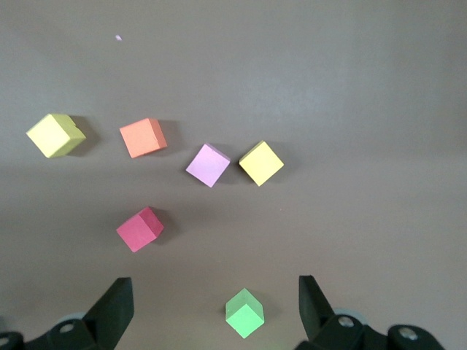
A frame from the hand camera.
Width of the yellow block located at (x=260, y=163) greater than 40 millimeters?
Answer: yep
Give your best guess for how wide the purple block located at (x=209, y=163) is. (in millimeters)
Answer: roughly 58 millimeters
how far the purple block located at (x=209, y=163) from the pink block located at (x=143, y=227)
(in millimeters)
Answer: roughly 182 millimeters
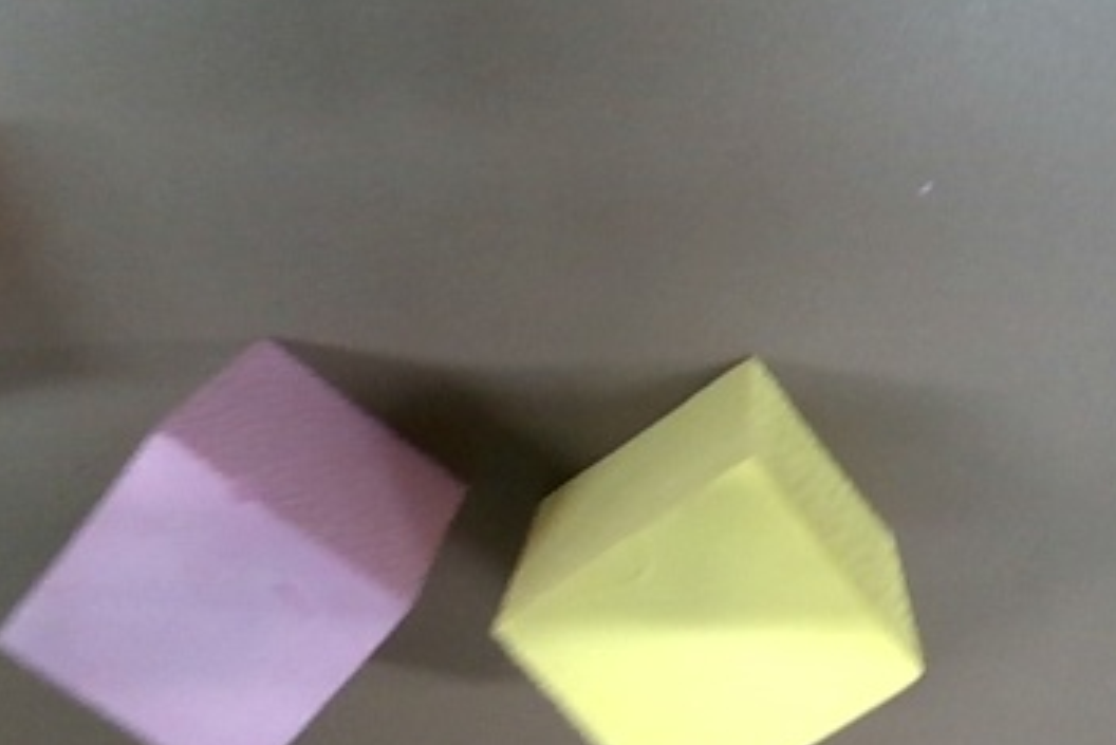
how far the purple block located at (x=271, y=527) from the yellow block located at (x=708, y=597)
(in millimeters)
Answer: roughly 86 millimeters
